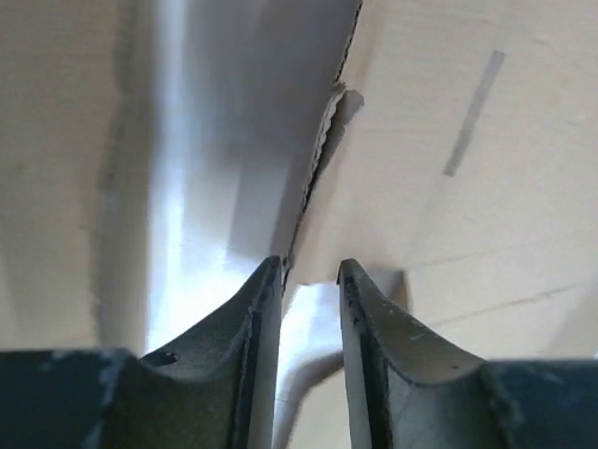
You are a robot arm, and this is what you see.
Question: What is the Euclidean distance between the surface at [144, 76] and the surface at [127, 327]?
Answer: 10.7 centimetres

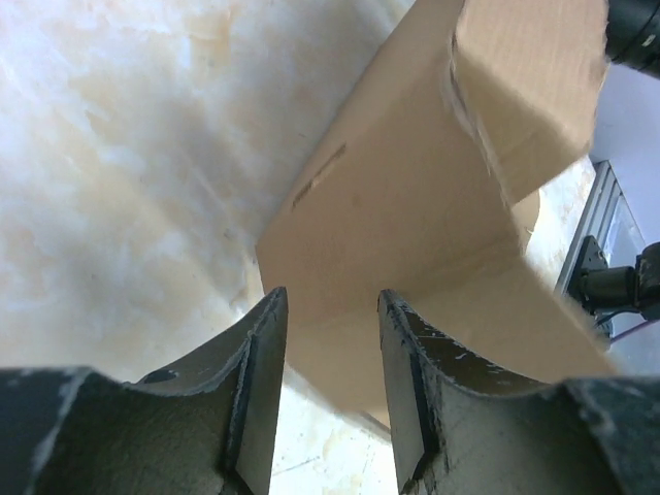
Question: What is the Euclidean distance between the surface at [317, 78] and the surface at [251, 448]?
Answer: 31.3 centimetres

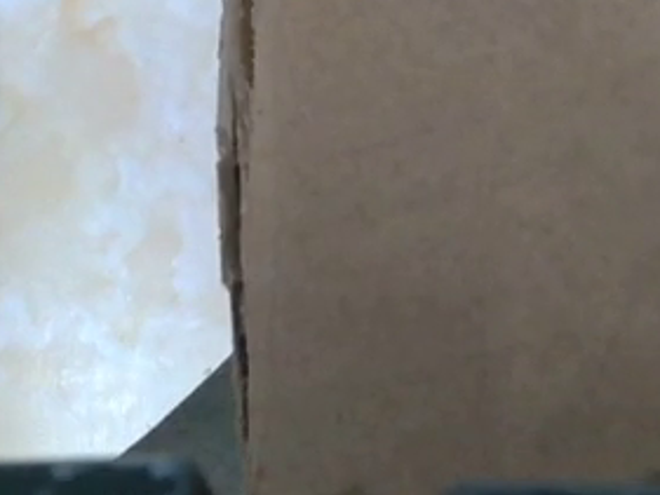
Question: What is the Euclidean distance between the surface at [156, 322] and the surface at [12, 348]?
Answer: 4.4 centimetres

